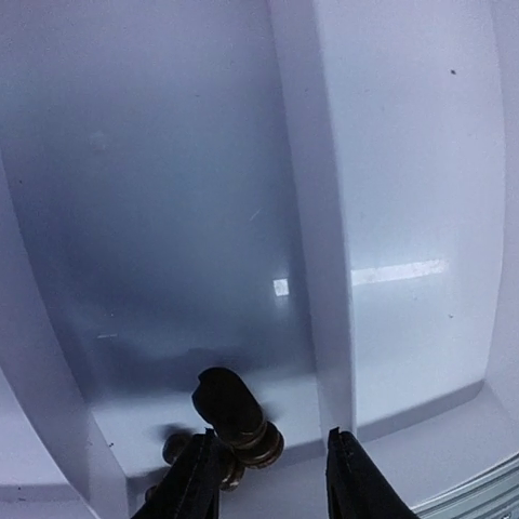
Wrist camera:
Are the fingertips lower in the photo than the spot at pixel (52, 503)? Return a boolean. false
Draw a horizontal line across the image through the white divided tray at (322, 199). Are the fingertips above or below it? below
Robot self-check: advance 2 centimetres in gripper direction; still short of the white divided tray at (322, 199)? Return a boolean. true
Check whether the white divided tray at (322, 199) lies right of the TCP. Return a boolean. true
